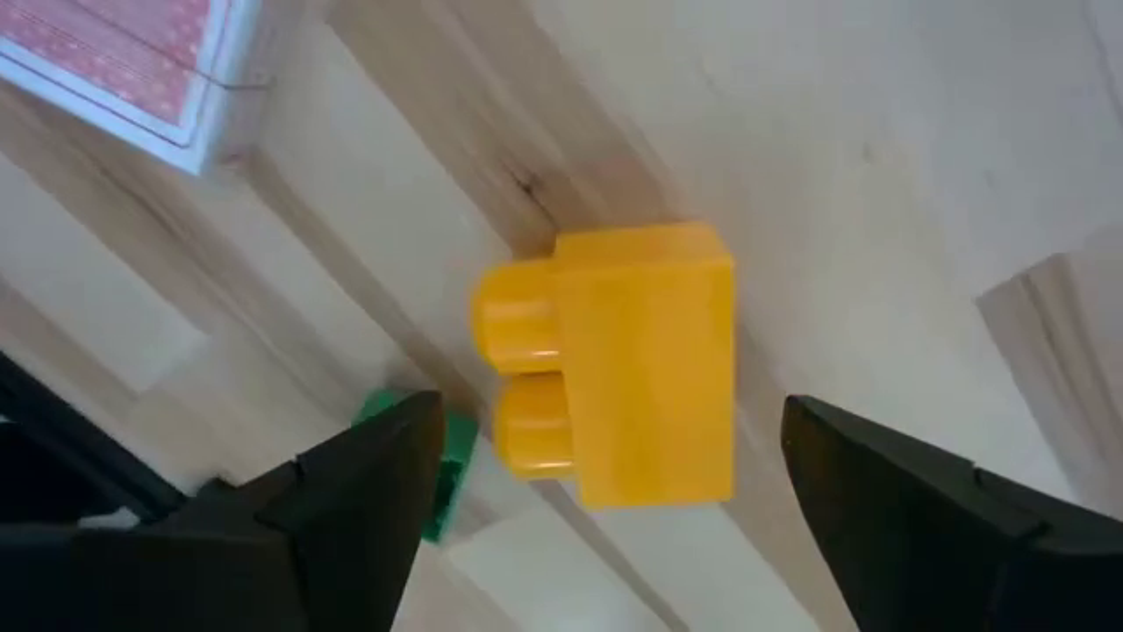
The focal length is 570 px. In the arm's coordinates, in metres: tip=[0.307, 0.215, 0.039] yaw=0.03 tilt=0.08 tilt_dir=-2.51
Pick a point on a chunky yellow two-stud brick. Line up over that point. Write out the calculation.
Chunky yellow two-stud brick: at (613, 366)
Going straight down, the gripper lands at: (616, 369)
Error right in the image: about 0.000 m
Error up in the image: about 0.001 m
Image right, in the arm's axes = (cos(yaw), sin(yaw)) = (cos(0.03), sin(0.03)) = (1.000, 0.030)
Image up, in the arm's axes = (-sin(yaw), cos(yaw)) = (-0.030, 1.000)
Move = error right * image right + error up * image up = 0.000 * (1.000, 0.030) + 0.001 * (-0.030, 1.000) = (0.000, 0.001) m
Goal = tip + move = (0.307, 0.215) + (0.000, 0.001) = (0.307, 0.216) m
Length of the move = sqrt(0.000^2 + 0.001^2) = 0.001 m
Lined up before moving (within 0.02 m)? 0.001 < 0.02, so yes
